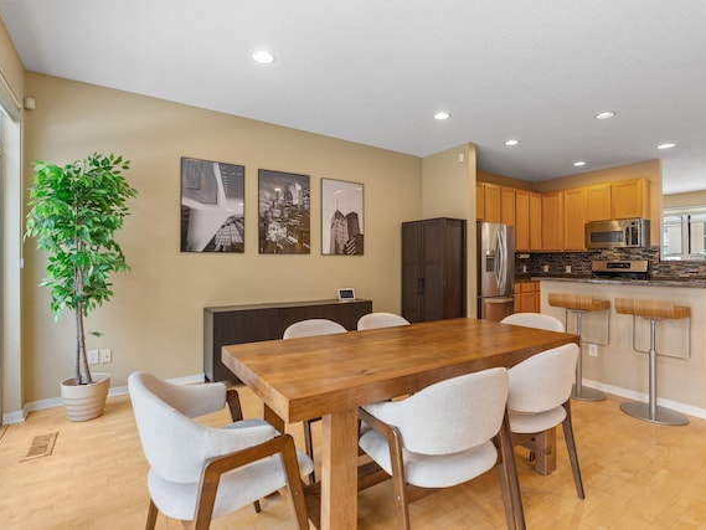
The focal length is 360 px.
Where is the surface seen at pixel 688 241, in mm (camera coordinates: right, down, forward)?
(7452, -524, 7996)

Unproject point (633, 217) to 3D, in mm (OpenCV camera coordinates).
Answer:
(3922, -659, 5029)

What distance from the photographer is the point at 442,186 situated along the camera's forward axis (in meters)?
4.79

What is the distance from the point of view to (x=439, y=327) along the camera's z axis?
239 centimetres

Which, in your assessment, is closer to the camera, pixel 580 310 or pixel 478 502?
pixel 478 502

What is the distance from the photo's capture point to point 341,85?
3.04 metres

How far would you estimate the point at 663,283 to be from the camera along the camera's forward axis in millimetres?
2898

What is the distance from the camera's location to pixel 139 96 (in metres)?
3.28

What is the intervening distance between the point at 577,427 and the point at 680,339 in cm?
120

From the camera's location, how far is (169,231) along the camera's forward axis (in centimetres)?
340

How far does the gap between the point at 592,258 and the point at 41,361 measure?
23.2 ft

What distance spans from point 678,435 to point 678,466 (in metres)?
0.54

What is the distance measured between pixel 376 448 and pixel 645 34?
9.78 feet

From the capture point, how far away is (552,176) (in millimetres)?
6104

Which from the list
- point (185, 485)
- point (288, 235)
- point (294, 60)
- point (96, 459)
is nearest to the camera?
point (185, 485)

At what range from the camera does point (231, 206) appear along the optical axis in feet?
12.1

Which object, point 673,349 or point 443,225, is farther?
point 443,225

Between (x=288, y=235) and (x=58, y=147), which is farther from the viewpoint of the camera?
(x=288, y=235)

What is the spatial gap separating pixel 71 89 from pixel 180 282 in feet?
5.99

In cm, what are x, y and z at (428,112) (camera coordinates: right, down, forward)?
(75, -152, 358)

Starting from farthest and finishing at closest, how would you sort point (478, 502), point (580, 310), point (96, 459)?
point (580, 310), point (96, 459), point (478, 502)

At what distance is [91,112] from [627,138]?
557cm

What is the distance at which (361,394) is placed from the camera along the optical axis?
1.28 meters
